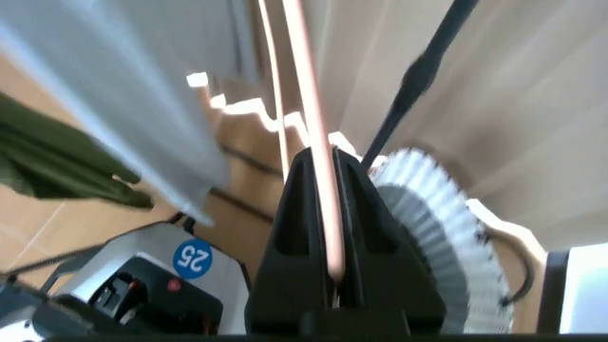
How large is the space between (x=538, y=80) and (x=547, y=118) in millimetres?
116

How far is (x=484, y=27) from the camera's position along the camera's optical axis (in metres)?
0.49

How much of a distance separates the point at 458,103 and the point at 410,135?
171 mm

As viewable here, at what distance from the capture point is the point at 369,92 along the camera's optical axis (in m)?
0.72

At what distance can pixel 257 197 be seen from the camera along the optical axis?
1.01m

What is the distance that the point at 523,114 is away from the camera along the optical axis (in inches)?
24.74

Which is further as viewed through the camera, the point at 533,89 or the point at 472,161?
the point at 472,161

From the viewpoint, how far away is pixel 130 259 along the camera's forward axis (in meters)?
0.86

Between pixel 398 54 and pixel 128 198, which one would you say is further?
pixel 128 198

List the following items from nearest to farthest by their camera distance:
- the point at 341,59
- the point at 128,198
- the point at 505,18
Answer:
1. the point at 505,18
2. the point at 341,59
3. the point at 128,198

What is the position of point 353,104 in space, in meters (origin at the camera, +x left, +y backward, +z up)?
(-0.129, -0.785, 0.174)

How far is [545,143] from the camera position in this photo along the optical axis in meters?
0.68

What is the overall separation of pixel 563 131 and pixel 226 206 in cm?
89.6

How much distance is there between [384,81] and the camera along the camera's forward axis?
67.2 centimetres

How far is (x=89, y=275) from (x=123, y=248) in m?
0.11

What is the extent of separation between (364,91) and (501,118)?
30.0cm

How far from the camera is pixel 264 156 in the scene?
1.05 metres

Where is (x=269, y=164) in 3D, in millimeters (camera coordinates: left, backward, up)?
(115, -1045, 28)

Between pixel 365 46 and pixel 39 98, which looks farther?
pixel 39 98

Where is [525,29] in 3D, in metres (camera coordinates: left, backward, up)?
(-0.347, -0.473, 0.224)

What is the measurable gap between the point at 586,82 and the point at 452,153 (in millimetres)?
323

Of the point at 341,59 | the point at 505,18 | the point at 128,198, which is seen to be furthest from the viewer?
the point at 128,198

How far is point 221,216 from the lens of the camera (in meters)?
0.99
